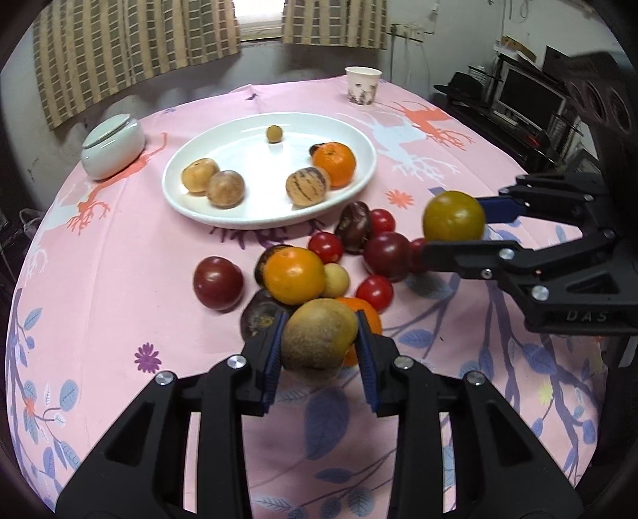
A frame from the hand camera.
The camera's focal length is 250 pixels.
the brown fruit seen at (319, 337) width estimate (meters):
0.03
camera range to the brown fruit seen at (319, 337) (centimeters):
9
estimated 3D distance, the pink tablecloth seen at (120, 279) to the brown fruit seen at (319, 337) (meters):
0.22
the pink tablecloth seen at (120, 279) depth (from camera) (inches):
7
